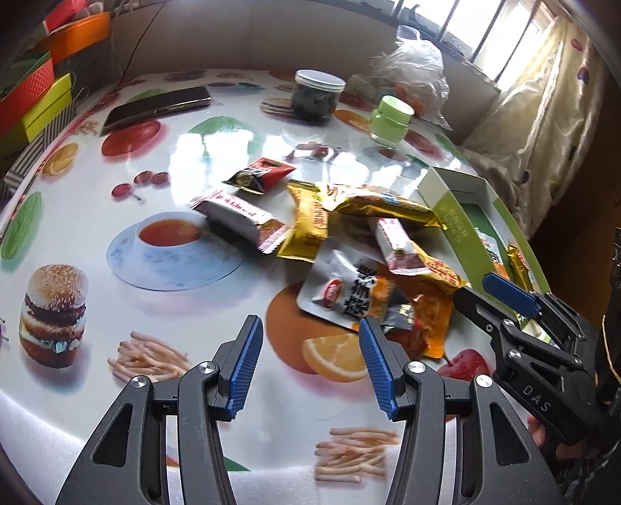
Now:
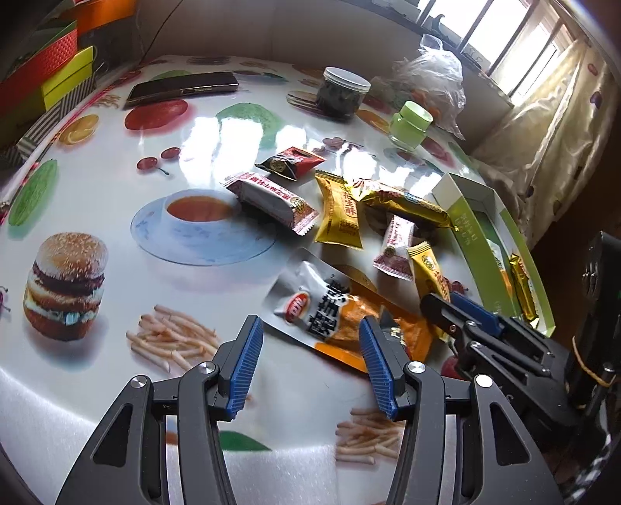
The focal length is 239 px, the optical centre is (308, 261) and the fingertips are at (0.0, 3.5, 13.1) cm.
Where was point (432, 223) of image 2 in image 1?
[418, 223]
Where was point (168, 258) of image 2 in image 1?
[140, 285]
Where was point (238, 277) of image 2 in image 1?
[207, 299]
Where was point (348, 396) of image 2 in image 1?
[327, 414]
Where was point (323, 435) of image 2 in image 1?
[301, 455]
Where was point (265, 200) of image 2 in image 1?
[231, 218]
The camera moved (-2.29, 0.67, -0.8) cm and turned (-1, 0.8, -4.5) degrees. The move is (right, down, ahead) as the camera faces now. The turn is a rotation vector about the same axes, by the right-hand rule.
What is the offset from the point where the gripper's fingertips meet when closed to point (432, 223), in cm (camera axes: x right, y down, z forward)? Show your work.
In image 1: (418, 223)
Lens distortion: too large to triangulate
Depth by eye ~ 22.3 cm
Right of the camera ~ 12.9 cm
Down from the camera ~ -3.9 cm
From the fingertips = (right, down, depth) - fingertips = (12.9, -3.9, 22.3) - (0.0, 3.5, 13.1) = (12.9, -7.4, 9.2) cm
Would closing now pinch that exact spot? no
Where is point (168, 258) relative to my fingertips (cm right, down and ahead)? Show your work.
In image 1: (140, 285)
Lens distortion: too large to triangulate
Depth by eye ~ 13.7 cm
Right of the camera ~ -9.2 cm
Down from the camera ~ -0.2 cm
From the fingertips = (right, down, depth) - fingertips = (-9.2, -0.2, 13.7) - (0.0, 3.5, 13.1) = (-9.2, -3.7, 0.6) cm
Would closing now pinch that exact spot? no
